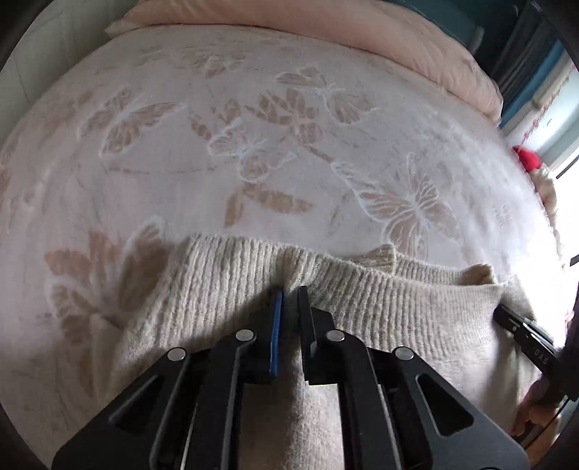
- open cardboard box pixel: not found
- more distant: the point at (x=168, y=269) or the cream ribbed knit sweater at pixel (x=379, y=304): the cream ribbed knit sweater at pixel (x=379, y=304)
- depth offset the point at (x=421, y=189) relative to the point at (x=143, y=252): 3 in
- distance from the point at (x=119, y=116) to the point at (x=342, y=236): 10 in
